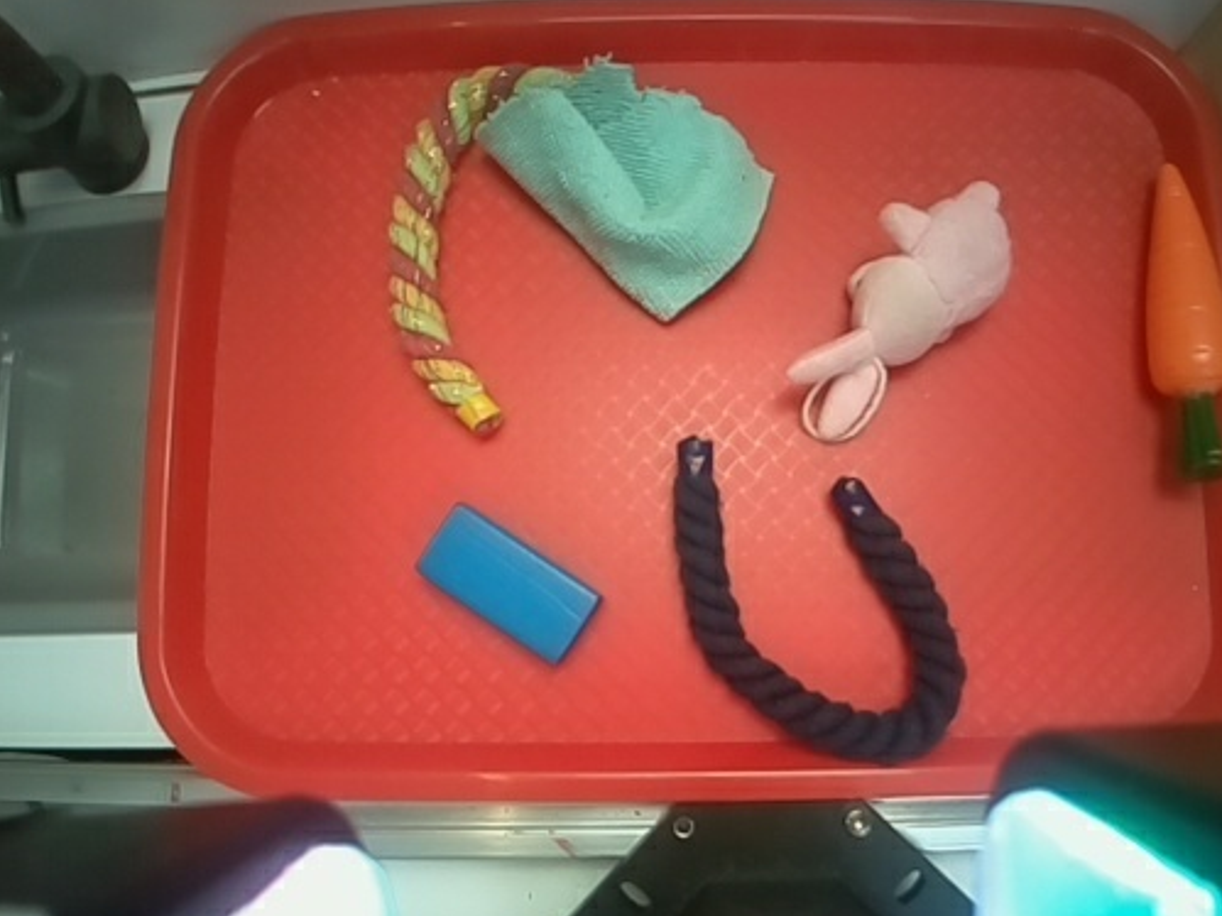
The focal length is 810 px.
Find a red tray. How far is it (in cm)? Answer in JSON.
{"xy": [219, 657], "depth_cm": 28.7}
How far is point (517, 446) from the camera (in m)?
0.294
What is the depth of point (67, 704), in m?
0.289
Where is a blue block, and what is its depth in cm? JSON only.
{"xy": [510, 579], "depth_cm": 27.4}
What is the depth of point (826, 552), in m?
0.291
